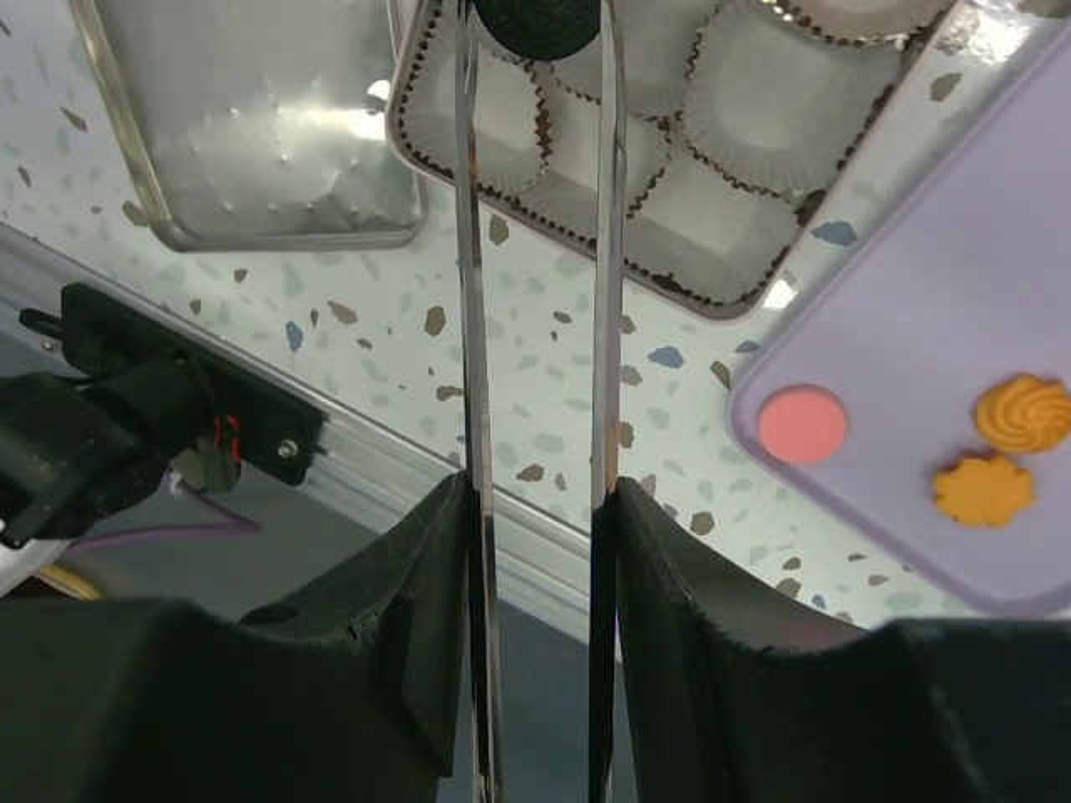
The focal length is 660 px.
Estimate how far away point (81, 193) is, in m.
0.413
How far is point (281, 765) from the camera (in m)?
0.047
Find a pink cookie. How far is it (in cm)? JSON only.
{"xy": [800, 419], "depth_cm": 34.7}
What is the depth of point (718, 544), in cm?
41.0
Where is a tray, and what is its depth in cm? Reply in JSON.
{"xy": [949, 305], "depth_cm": 30.5}
